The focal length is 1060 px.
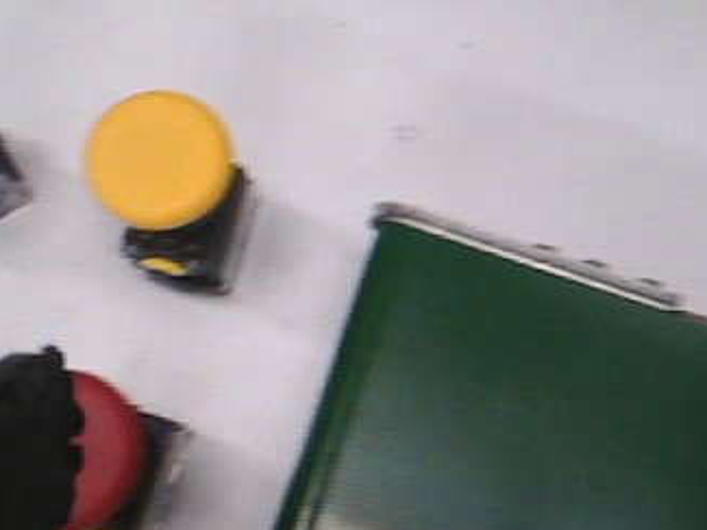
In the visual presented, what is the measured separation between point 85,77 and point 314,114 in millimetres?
78

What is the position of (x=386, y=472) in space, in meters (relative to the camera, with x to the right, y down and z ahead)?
(0.008, 0.049, 0.257)

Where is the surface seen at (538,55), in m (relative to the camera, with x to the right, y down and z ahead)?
(0.063, -0.072, 0.359)

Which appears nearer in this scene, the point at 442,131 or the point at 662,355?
the point at 662,355

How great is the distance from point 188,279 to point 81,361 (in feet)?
0.140

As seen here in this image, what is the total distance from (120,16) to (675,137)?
193mm

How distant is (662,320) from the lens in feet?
0.868

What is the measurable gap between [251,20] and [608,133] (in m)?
0.128

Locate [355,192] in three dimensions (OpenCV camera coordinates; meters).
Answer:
(0.001, -0.024, 0.346)

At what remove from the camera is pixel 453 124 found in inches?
13.86

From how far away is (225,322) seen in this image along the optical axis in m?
0.336

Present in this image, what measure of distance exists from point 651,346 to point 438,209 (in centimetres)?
10.0

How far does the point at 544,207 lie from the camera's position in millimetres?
343

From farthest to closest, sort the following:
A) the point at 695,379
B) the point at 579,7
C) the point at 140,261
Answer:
the point at 579,7 > the point at 140,261 > the point at 695,379

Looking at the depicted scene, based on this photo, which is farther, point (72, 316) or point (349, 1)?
point (349, 1)

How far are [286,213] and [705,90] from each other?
0.487 feet

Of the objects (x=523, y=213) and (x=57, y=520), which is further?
(x=523, y=213)

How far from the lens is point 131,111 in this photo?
0.276 meters

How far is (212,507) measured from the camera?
1.051 ft

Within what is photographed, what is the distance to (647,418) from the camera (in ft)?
0.848

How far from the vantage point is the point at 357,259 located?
34.0cm

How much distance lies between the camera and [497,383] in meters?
0.262

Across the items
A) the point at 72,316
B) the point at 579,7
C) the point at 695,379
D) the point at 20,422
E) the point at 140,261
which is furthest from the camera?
the point at 579,7
